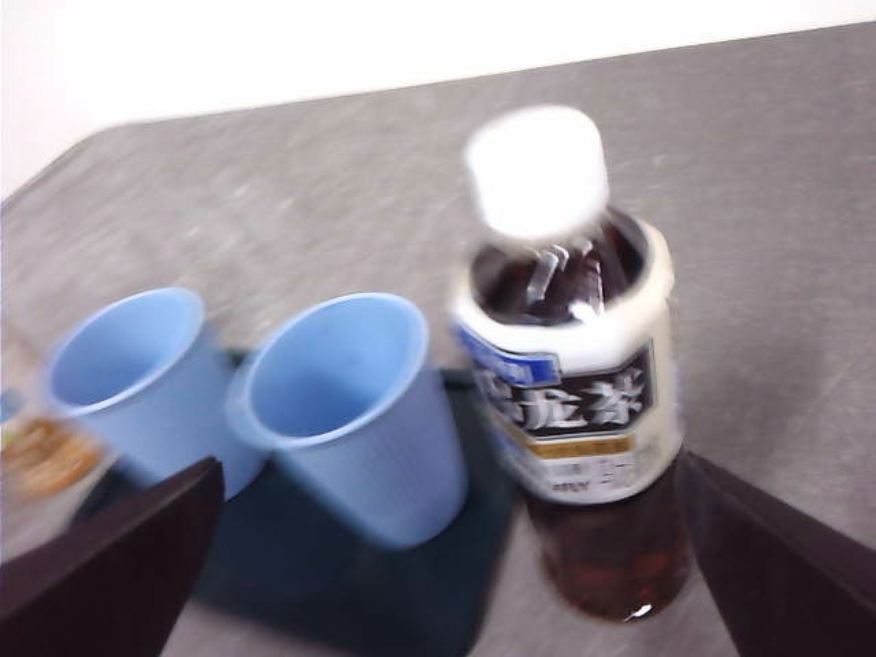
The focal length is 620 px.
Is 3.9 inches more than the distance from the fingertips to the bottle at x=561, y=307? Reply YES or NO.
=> YES
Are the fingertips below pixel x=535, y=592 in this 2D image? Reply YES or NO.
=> NO
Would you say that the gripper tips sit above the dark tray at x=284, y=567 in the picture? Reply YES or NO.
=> YES
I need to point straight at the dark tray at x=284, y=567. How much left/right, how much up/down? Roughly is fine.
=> Left 3 inches; down 6 inches
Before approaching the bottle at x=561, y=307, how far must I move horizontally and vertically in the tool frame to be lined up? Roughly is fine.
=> Right 1 inch; up 1 inch
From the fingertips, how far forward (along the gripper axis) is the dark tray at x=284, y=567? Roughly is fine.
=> 6 inches
